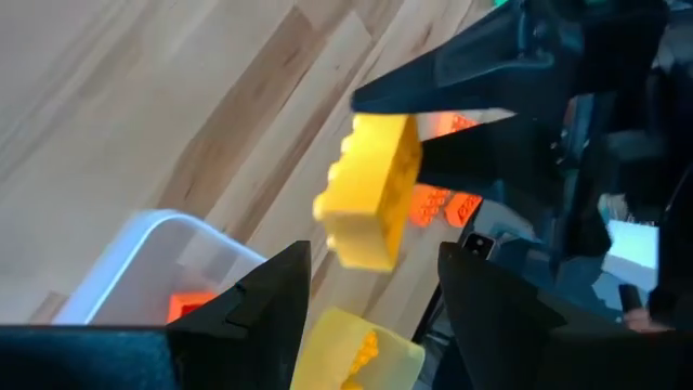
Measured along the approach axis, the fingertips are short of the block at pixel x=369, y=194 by 2 cm.
